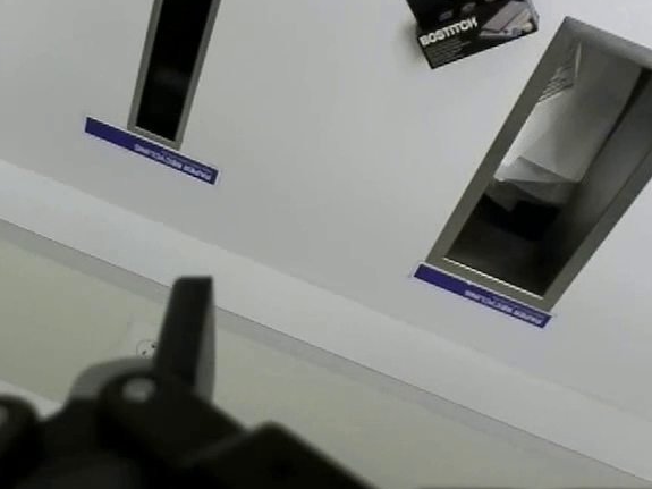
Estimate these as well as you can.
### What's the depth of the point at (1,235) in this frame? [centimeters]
102.8 centimeters

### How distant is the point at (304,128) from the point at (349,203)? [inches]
4.5 inches

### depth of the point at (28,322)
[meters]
0.955 meters

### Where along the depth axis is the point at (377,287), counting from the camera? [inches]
42.9 inches

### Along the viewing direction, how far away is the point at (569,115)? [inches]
39.5 inches

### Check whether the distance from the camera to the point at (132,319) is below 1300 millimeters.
yes

